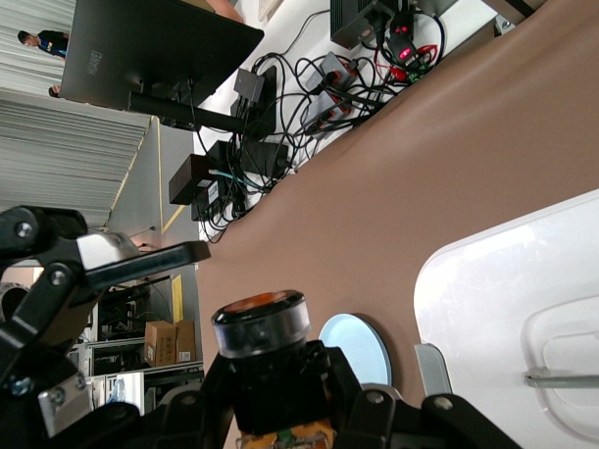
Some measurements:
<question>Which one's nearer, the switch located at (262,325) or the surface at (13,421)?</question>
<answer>the switch located at (262,325)</answer>
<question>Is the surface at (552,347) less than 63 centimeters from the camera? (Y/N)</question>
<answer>Y</answer>
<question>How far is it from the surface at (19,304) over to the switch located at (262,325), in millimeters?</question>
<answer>about 171 millimeters</answer>
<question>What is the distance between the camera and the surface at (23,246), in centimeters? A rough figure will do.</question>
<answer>about 20 centimeters</answer>
